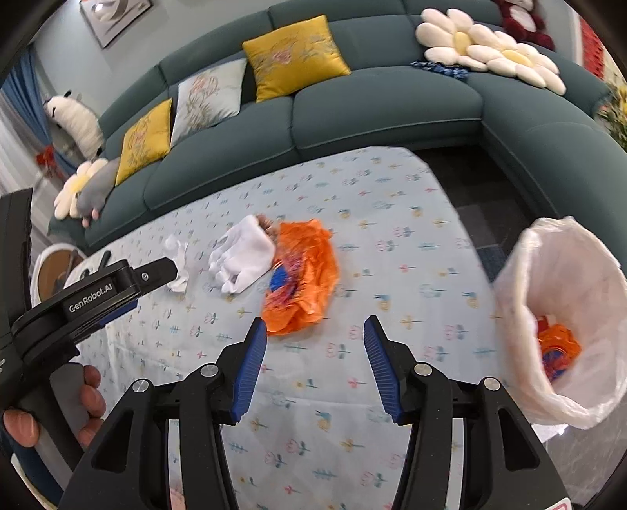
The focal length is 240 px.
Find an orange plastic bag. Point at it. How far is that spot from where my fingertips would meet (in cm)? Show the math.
Where the fingertips would meet: at (317, 331), depth ≈ 12.9 cm
Orange plastic bag: at (305, 277), depth ≈ 26.3 cm
Forward = object depth - fingertip depth = 26.3 - 12.9 = 13.4 cm
Right of the fingertips ≈ -1.1 cm
Down from the fingertips ≈ -2.3 cm
Distance = √(forward² + right² + down²) = √(13.4² + (-1.1)² + (-2.3)²) = 13.6 cm
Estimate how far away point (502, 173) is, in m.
0.799
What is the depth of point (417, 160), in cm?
35.2
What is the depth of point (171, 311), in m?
0.328
